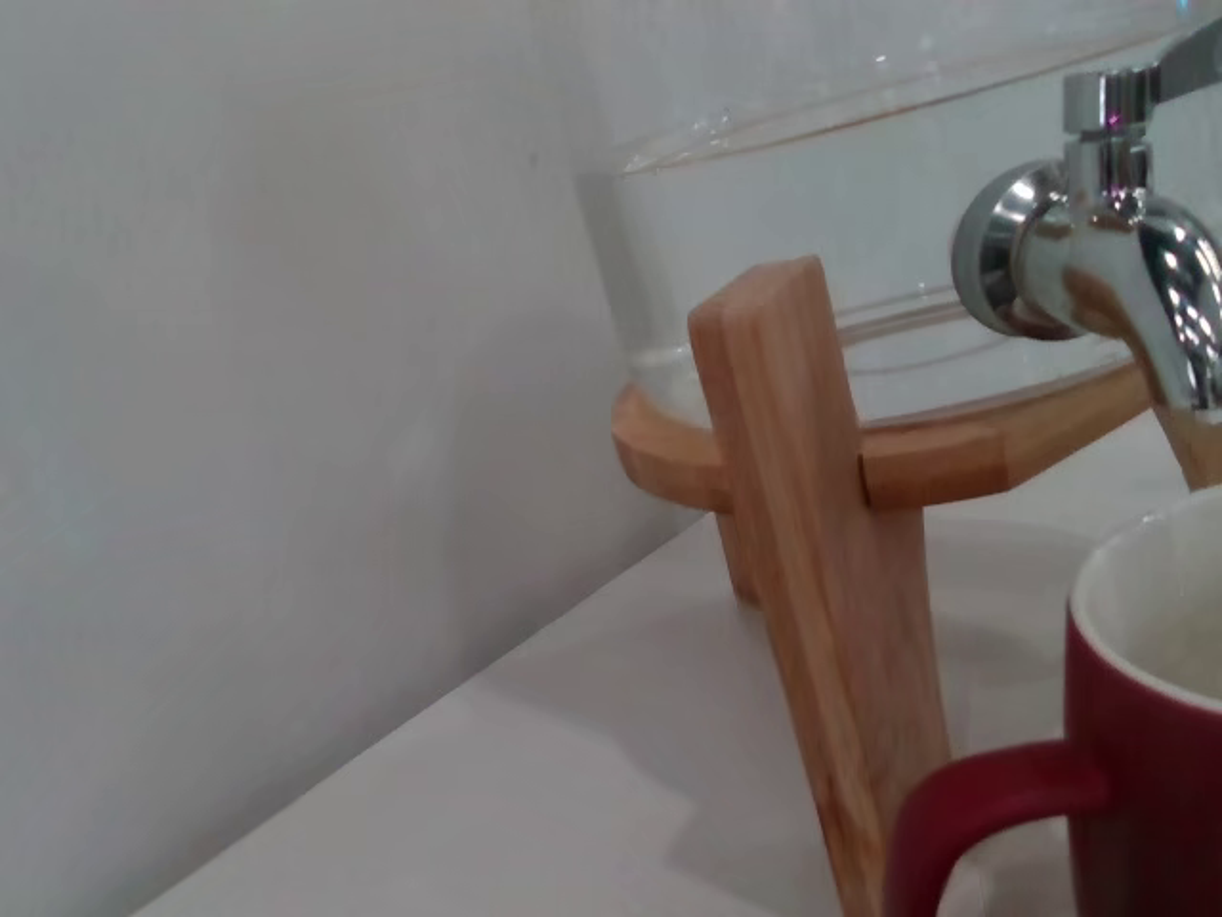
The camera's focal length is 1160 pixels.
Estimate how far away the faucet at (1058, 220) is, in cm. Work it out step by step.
True size ≈ 4.2 cm
Edge pixels: (961, 220), (1200, 220)
Apparent size = 1200 - 961 = 239 px
Distance = focal length · true size / apparent size = 1160 · 4.2 / 239 = 20.4 cm
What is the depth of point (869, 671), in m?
0.227
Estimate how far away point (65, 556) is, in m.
0.317
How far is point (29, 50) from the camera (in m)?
0.297
